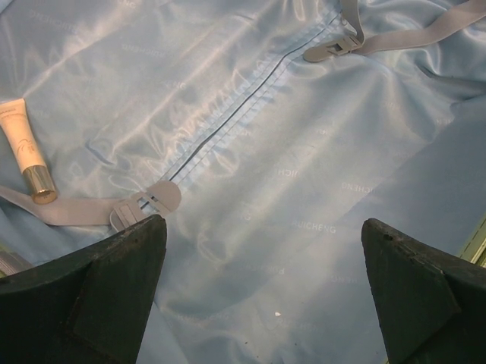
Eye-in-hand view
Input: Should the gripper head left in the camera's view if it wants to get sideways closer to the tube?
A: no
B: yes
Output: B
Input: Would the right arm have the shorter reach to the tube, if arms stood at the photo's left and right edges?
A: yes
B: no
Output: B
